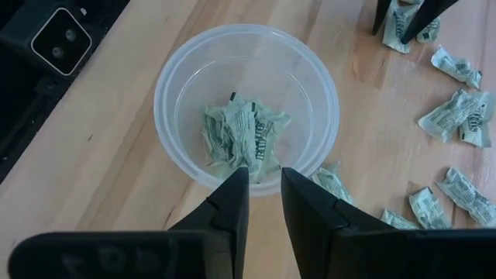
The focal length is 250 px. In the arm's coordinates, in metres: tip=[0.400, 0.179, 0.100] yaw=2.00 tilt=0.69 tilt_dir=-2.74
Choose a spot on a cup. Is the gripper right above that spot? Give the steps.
Cup: at (232, 70)
Where the gripper would land: (264, 188)
Offset right in the image ≈ -0.019 m
Offset up in the image ≈ 0.090 m
Image right, in the arm's axes = (cos(yaw), sin(yaw)) = (cos(2.00), sin(2.00)) = (-0.416, 0.909)
Image up, in the arm's axes = (-sin(yaw), cos(yaw)) = (-0.909, -0.416)
Move = offset right · image right + offset up · image up = -0.019 · (-0.416, 0.909) + 0.090 · (-0.909, -0.416) = (-0.074, -0.055) m
New position = tip + move = (0.400, 0.179) + (-0.074, -0.055) = (0.326, 0.124) m
Distance to move = √((-0.074)² + (-0.055)²) = 0.092 m
Lined up (within 0.02 m)? 0.092 ≥ 0.02, so no
